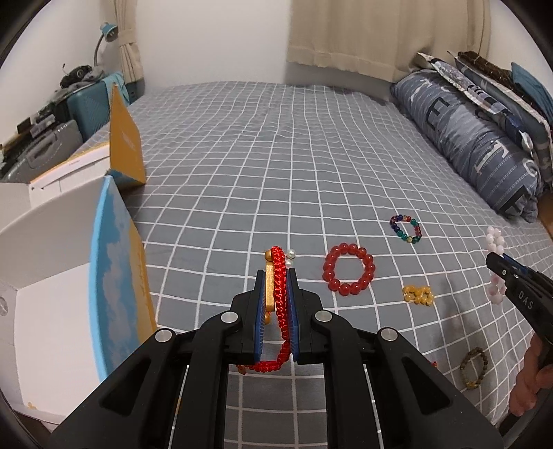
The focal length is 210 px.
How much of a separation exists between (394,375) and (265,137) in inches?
22.95

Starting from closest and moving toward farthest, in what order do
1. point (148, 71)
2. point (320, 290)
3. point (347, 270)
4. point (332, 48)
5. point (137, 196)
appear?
point (320, 290), point (347, 270), point (137, 196), point (332, 48), point (148, 71)

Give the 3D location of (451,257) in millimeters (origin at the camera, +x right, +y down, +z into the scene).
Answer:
(300, 53, 266)

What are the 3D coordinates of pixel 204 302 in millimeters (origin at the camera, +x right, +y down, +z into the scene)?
(-77, 82, 212)

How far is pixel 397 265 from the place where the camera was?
257 millimetres

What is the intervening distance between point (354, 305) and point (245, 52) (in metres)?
1.150

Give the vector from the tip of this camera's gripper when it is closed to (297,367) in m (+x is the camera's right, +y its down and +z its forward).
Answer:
(0.022, 0.100, 0.040)

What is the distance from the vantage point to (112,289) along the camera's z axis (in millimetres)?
117

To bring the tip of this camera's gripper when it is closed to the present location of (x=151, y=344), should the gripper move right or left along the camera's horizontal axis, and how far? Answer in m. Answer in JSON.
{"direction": "left", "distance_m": 0.042}

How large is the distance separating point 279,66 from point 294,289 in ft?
3.708

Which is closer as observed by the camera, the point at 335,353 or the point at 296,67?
the point at 335,353

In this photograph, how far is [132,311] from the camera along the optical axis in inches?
5.55

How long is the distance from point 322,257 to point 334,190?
16.3 centimetres

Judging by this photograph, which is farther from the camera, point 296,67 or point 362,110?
point 296,67

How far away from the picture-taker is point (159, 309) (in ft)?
0.658

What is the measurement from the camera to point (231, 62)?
0.833m

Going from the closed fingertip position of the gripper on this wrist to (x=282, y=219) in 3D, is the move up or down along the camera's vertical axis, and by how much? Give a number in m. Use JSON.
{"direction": "up", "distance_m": 0.046}

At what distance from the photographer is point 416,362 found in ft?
0.150

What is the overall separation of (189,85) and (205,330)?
1.209 metres

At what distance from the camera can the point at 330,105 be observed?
781 millimetres

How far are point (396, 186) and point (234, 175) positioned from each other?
0.351 m

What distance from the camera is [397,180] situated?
437 millimetres

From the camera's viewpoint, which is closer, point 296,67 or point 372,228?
point 372,228

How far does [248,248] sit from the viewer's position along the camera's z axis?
0.268 m

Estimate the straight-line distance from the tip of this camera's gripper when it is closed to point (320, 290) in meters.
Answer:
0.119

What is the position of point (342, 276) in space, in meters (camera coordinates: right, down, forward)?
(0.082, 0.061, 0.245)

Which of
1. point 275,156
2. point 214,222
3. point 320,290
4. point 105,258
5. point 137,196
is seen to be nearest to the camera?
point 105,258
